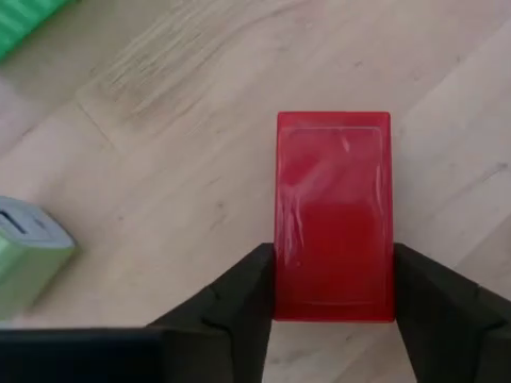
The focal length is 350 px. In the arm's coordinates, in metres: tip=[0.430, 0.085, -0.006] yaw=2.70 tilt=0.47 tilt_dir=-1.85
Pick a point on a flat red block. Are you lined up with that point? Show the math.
Flat red block: at (334, 213)
Going straight down, the gripper lands at: (329, 255)
Offset right in the image ≈ 0.002 m
Offset up in the image ≈ 0.013 m
Image right, in the arm's axes = (cos(yaw), sin(yaw)) = (cos(2.70), sin(2.70)) = (-0.904, 0.427)
Image up, in the arm's axes = (-sin(yaw), cos(yaw)) = (-0.427, -0.904)
Move = offset right × image right + offset up × image up = 0.002 × (-0.904, 0.427) + 0.013 × (-0.427, -0.904) = (-0.007, -0.011) m
New position = tip + move = (0.430, 0.085) + (-0.007, -0.011) = (0.423, 0.074) m
Length of the move = √((-0.007)² + (-0.011)²) = 0.013 m
Lined up (within 0.02 m)? 0.013 < 0.02, so yes
